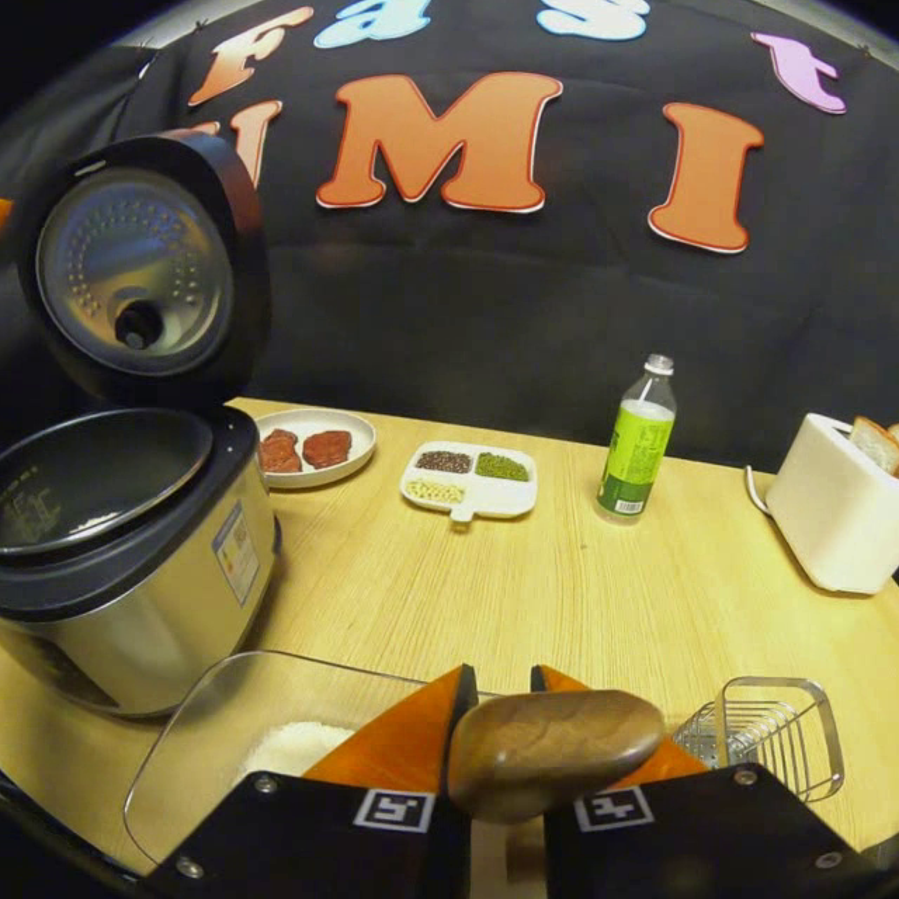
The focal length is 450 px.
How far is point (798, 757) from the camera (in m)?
0.211
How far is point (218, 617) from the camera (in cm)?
20.8
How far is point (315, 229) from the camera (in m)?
0.581
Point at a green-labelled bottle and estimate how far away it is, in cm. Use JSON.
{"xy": [637, 440], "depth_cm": 45.7}
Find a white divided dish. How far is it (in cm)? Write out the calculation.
Position in the image: (468, 479)
Edge pixels: (402, 475), (535, 492)
Size in the image = √((535 − 402)² + (492 − 475)²) = 134 px
True size ≈ 16.6 cm
Depth = focal length × true size ÷ size in the image = 450 × 16.6 ÷ 134 = 55.7 cm
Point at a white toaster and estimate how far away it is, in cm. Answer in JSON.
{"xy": [840, 509], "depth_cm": 37.4}
